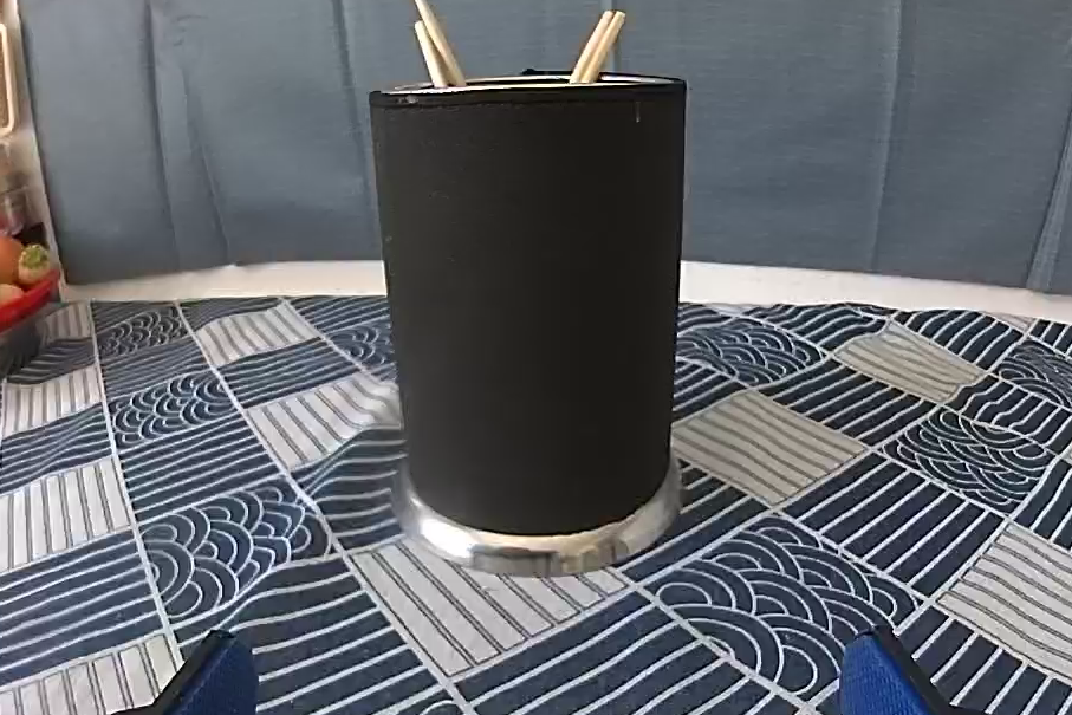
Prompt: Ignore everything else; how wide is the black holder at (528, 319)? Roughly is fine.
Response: 0.10 m

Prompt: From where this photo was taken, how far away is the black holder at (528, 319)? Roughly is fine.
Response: 0.21 m

